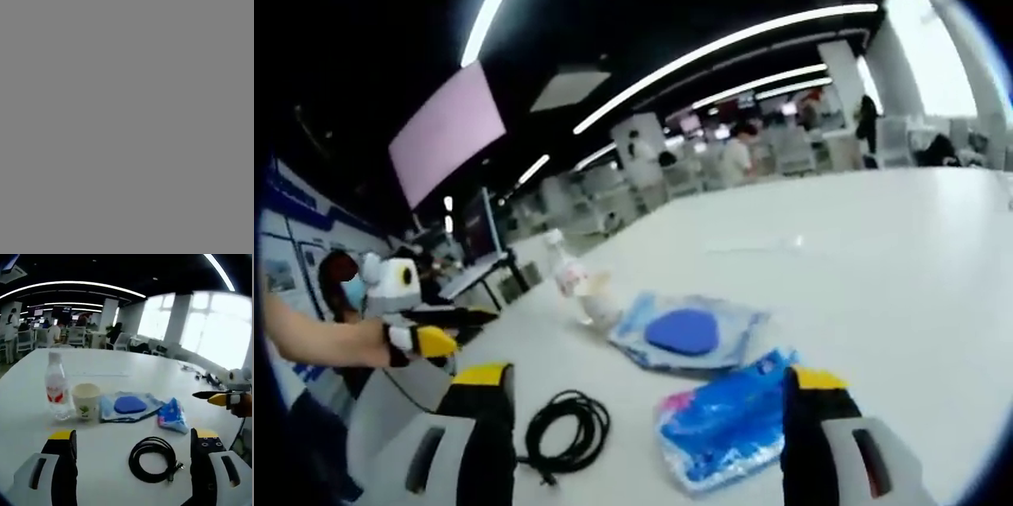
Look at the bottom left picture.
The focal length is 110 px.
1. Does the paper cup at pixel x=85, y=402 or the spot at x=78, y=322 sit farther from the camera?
the spot at x=78, y=322
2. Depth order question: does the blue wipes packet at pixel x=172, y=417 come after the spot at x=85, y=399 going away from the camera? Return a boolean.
true
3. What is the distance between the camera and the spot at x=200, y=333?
196.9 centimeters
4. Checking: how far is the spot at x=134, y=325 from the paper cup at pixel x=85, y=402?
491.6 centimeters
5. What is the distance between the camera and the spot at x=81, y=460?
16.9 centimeters
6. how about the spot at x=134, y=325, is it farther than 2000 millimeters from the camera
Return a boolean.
true
